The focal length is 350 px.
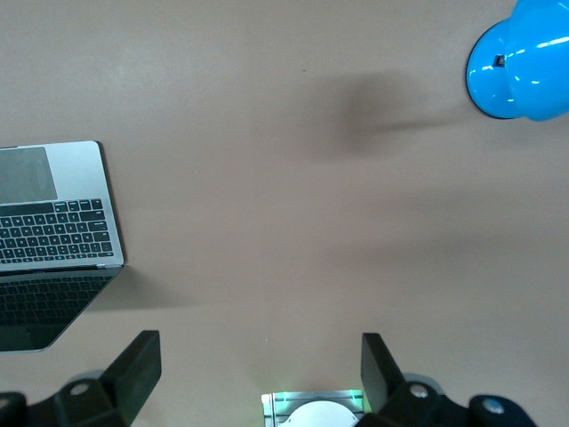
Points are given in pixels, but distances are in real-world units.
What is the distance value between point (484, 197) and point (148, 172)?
0.55 m

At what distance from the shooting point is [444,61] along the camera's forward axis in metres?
0.51

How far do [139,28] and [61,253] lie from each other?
1.278 ft

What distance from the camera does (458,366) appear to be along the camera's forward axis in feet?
2.13

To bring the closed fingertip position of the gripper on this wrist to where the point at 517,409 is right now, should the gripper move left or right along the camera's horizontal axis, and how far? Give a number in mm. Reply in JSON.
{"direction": "right", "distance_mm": 74}

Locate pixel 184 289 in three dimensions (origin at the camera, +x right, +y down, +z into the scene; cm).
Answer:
(-18.1, 13.2, 60.9)

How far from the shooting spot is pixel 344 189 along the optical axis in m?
0.56

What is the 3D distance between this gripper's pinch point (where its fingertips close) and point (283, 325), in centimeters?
48.4

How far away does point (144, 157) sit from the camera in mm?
546

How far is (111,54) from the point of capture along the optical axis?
1.657 feet

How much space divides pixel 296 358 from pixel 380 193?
34.6 centimetres

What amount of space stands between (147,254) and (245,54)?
365 millimetres

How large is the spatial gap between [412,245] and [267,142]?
29.9 centimetres

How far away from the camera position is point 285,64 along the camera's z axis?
508mm

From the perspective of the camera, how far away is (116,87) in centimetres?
51.7

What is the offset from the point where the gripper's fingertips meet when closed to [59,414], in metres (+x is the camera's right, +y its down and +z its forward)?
(-0.052, -0.004, -0.069)

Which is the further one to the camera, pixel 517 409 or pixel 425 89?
pixel 425 89

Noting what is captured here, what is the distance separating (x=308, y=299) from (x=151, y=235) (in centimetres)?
29.2

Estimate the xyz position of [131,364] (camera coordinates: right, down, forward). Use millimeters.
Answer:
(-55, 53, 121)

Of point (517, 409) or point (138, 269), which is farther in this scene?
point (138, 269)

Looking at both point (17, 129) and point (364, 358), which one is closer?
point (364, 358)

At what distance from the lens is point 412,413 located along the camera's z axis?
9.4 cm

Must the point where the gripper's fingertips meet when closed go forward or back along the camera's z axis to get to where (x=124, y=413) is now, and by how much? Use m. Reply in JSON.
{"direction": "back", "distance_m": 0.048}

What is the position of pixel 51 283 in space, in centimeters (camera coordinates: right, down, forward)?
(-38.6, 11.2, 55.8)

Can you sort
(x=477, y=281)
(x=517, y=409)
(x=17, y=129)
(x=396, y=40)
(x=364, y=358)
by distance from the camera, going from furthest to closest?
(x=477, y=281) > (x=17, y=129) > (x=396, y=40) > (x=364, y=358) > (x=517, y=409)

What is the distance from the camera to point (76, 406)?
3.80 inches

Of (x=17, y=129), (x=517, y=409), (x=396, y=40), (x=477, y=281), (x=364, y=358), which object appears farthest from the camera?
(x=477, y=281)
